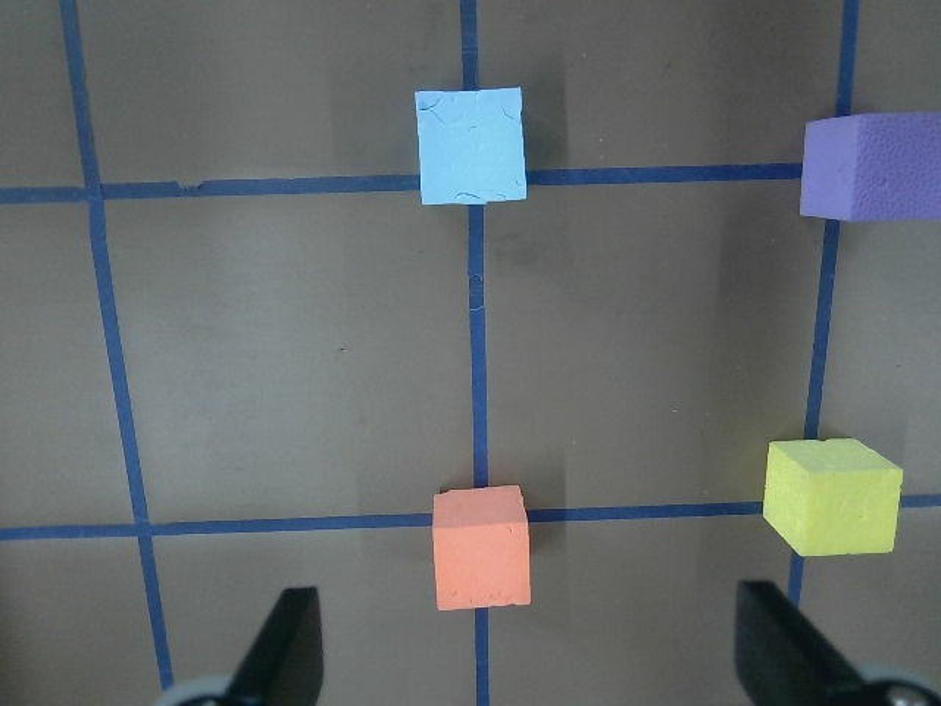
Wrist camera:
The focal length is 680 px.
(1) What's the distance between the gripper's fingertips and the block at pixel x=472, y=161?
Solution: 275 millimetres
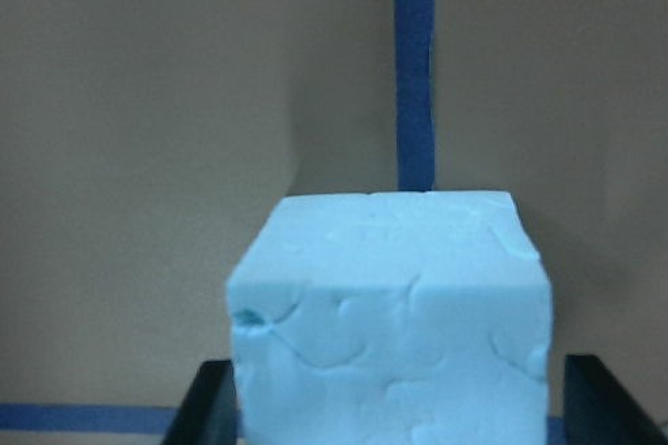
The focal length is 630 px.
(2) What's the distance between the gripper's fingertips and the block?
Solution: 57 millimetres
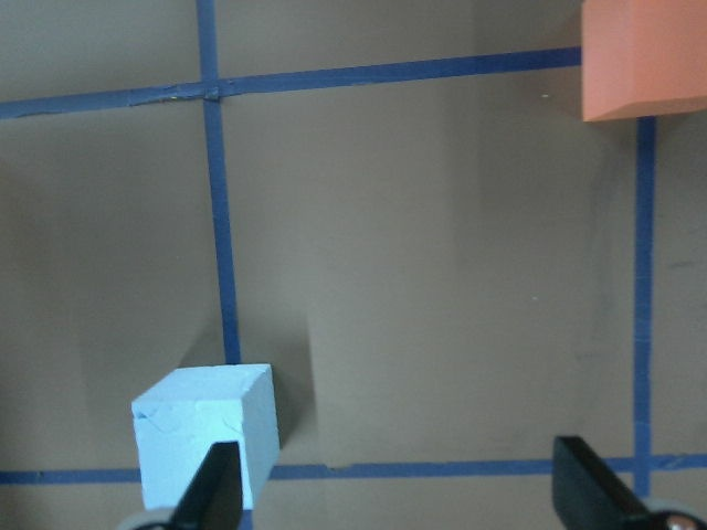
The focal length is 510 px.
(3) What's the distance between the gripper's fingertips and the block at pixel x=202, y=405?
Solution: 134 millimetres
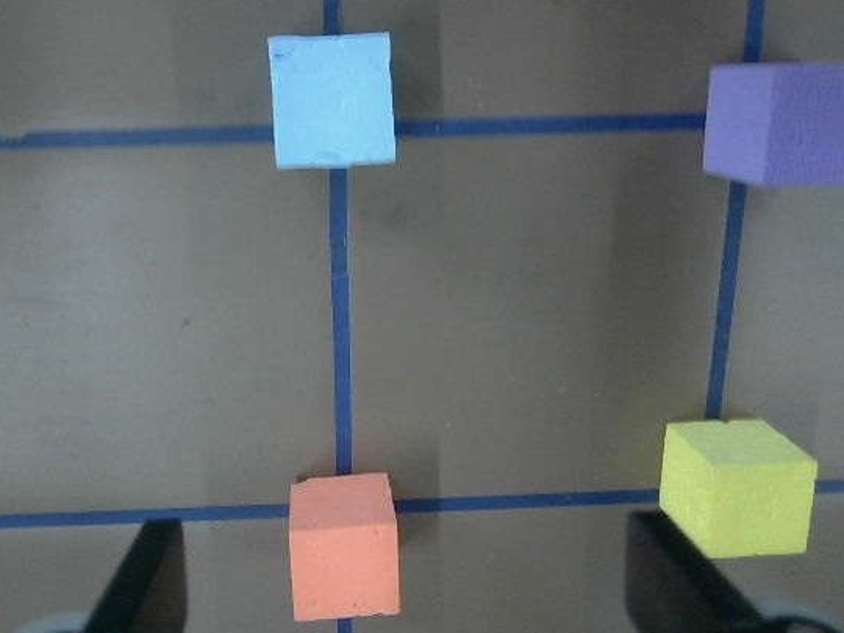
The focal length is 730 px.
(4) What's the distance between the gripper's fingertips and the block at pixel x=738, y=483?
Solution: 323 millimetres
